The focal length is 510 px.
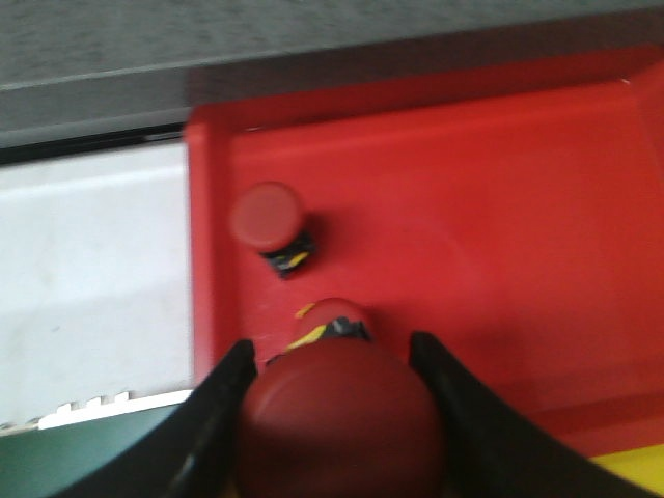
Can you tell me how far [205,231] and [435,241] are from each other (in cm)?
14.8

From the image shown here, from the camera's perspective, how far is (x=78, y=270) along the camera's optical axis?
1.126ft

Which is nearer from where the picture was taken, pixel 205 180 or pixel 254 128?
pixel 205 180

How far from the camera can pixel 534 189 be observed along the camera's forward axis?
0.346 metres

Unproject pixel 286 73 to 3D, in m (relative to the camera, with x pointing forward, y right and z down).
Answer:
(0.293, -0.028, -0.095)

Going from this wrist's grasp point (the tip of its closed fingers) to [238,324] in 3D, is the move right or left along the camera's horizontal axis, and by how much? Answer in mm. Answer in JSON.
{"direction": "left", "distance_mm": 62}

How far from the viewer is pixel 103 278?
341 millimetres

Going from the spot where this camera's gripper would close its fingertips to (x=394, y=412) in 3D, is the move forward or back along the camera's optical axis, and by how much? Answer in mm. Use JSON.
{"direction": "back", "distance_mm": 34}

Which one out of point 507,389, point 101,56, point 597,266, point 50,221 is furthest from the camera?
point 50,221

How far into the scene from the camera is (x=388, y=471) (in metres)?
0.080

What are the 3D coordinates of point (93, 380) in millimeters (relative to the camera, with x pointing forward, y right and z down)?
(317, -149, 88)

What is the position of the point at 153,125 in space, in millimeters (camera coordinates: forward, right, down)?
(351, -125, -78)

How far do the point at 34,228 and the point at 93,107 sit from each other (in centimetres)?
11.0

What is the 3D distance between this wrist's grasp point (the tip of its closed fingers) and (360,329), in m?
0.012

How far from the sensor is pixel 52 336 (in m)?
0.328

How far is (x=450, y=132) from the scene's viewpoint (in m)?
0.360

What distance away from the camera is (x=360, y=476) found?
3.11 inches

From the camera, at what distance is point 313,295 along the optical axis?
0.327 meters

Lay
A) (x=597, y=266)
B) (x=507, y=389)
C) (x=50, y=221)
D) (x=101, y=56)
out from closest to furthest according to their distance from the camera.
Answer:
(x=101, y=56) → (x=507, y=389) → (x=597, y=266) → (x=50, y=221)

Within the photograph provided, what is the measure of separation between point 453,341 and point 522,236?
0.278 ft

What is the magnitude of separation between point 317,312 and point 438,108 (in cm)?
19.1

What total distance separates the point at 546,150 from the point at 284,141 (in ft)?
0.599

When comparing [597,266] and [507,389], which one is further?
[597,266]

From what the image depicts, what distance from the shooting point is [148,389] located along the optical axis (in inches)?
12.35

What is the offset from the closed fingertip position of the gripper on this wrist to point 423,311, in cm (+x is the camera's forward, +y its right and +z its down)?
(20.5, 5.5, 1.5)

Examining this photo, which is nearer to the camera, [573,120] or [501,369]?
[501,369]

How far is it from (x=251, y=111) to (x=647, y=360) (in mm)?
292
